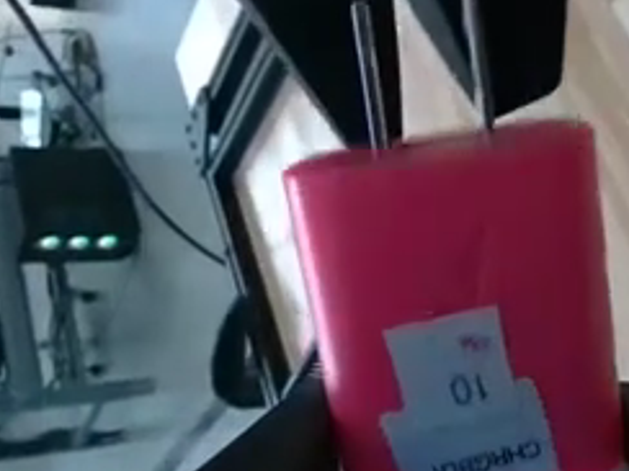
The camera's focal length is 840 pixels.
Q: What's the distance between the surface at (153, 34) and the surface at (411, 93)?
A: 10ft.
Q: From this vantage point, how far off is the surface at (29, 279)?
A: 13ft.
Q: I want to know how far the surface at (295, 158) is from the surface at (39, 389).
A: 11ft.
